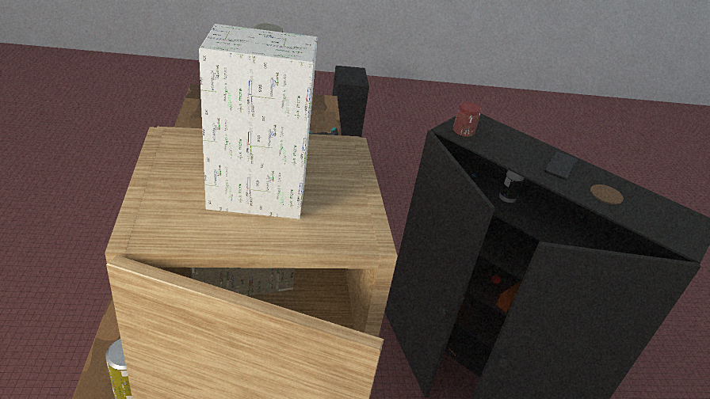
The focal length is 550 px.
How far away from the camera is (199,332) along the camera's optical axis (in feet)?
1.66

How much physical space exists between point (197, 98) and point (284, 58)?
1.43m

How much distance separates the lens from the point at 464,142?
5.715 feet

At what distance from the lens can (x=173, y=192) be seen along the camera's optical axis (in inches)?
22.96

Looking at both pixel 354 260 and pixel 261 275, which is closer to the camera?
pixel 354 260

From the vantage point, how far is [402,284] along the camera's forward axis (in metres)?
2.08

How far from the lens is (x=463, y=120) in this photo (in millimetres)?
1732

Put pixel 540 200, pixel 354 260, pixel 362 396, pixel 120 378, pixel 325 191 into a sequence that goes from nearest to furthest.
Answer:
pixel 362 396
pixel 354 260
pixel 325 191
pixel 120 378
pixel 540 200

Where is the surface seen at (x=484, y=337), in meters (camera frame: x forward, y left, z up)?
(2.016, -0.478, -0.510)

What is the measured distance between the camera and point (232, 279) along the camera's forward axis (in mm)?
667

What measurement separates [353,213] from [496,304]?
1453 mm

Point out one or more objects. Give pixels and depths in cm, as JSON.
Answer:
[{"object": "box", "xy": [256, 119], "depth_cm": 50.4}]

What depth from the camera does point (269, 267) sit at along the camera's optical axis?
535mm

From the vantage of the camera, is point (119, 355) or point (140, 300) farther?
point (119, 355)

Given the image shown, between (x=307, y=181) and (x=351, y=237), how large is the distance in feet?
0.34

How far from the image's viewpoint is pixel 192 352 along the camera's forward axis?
528 mm

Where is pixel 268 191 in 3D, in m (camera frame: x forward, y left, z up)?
(0.553, 0.088, 0.008)

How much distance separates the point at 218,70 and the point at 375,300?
28.2 centimetres
